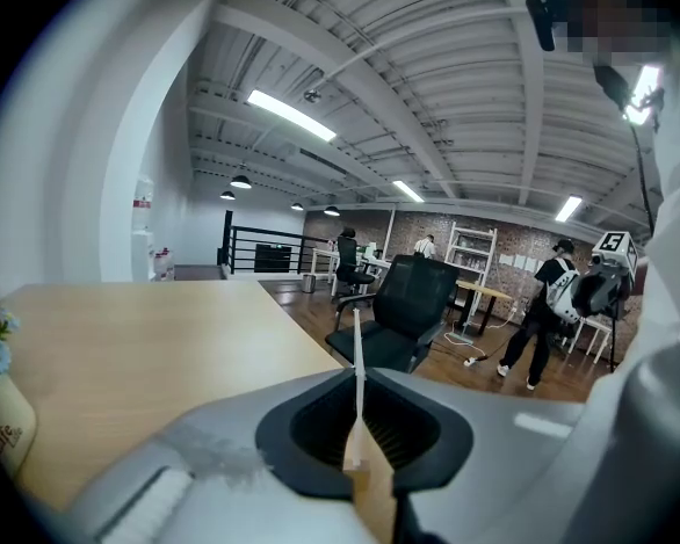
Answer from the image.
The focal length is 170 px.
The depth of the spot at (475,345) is 1.861 metres.
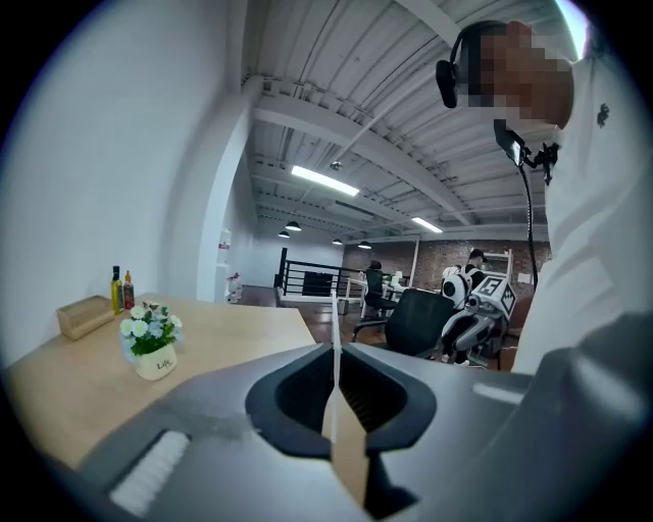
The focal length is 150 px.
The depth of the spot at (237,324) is 0.602 metres.
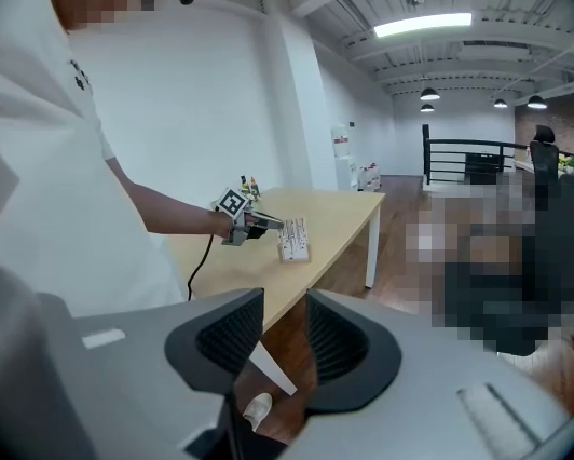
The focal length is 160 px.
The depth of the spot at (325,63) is 1.700 metres.
